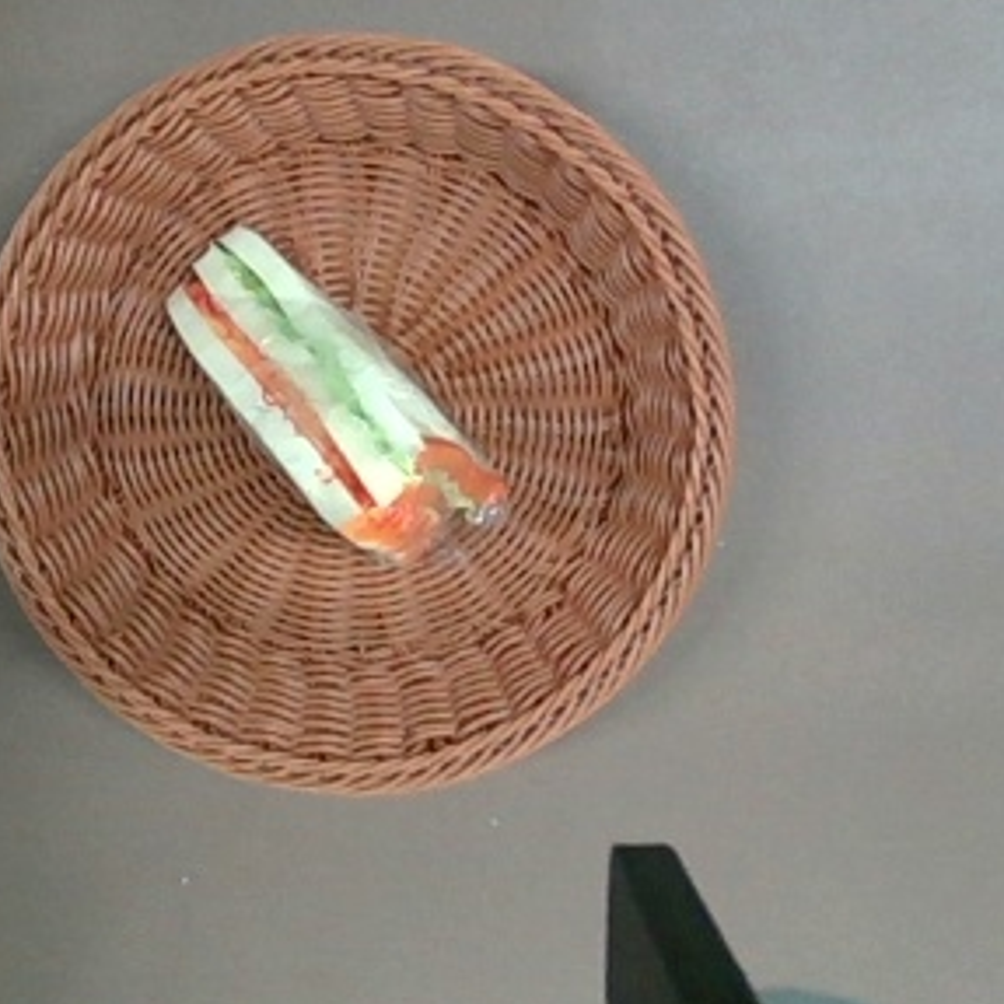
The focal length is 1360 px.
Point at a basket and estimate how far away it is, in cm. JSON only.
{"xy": [439, 190], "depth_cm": 54.2}
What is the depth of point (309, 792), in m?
0.60
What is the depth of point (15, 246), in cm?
51.1
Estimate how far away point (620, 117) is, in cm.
55.0
